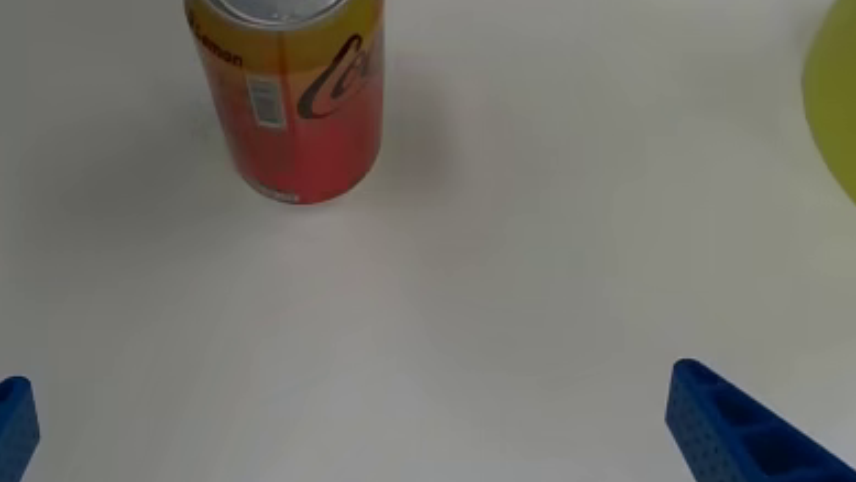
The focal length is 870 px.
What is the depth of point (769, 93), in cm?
39.5
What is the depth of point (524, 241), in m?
0.36
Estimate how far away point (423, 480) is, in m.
0.32
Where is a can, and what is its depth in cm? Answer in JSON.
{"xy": [289, 51], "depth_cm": 26.9}
